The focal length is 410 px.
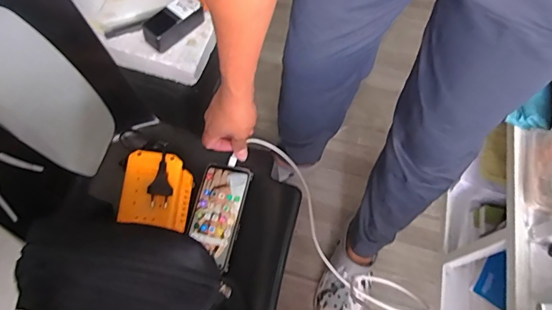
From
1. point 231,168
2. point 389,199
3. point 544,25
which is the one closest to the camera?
point 544,25

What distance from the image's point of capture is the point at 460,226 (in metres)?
1.061

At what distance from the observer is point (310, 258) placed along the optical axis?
3.378 feet

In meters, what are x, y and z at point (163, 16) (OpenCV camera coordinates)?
(-0.225, -0.277, 0.808)

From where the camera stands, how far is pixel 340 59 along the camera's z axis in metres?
0.652

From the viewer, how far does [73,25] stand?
0.581 metres

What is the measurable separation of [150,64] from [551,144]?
0.782 meters

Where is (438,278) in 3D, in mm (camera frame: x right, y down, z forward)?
(386, 296, 1018)

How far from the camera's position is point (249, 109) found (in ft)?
1.902

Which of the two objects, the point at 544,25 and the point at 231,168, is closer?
the point at 544,25

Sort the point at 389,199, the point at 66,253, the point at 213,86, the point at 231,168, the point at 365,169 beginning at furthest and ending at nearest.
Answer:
1. the point at 365,169
2. the point at 213,86
3. the point at 389,199
4. the point at 231,168
5. the point at 66,253

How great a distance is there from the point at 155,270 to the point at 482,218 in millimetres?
895

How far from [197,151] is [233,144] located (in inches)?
2.33

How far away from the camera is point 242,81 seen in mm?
536

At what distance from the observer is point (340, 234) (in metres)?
1.028

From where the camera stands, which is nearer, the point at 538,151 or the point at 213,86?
the point at 538,151

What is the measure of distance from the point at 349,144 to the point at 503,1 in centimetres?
73.0

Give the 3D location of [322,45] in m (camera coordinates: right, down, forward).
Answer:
(0.067, -0.162, 0.618)

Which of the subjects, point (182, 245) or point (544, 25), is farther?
point (544, 25)

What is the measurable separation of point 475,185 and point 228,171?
2.337 ft

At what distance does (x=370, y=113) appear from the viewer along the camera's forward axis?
122.3 centimetres

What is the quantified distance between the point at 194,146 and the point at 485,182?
775 mm

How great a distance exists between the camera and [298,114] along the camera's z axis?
77.3cm
